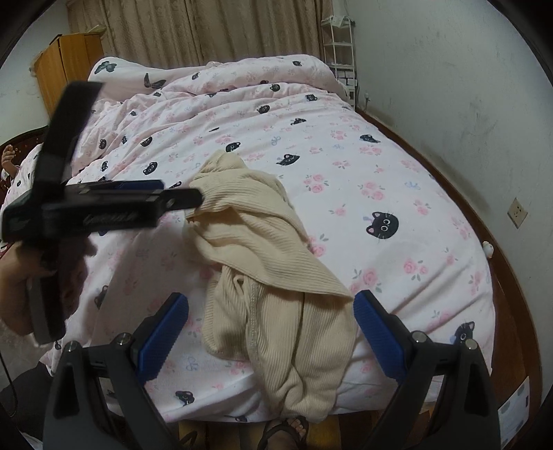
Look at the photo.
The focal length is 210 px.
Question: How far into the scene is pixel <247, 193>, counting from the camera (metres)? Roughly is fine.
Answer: That's 0.17 metres.

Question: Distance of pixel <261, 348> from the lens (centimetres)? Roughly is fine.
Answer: It's 14 centimetres away.

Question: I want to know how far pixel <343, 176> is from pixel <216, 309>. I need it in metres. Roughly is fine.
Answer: It comes to 0.19 metres.

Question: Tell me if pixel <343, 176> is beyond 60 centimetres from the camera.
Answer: No.

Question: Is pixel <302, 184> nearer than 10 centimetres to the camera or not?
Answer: No.

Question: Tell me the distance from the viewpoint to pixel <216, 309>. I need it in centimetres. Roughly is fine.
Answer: The depth is 15 centimetres.

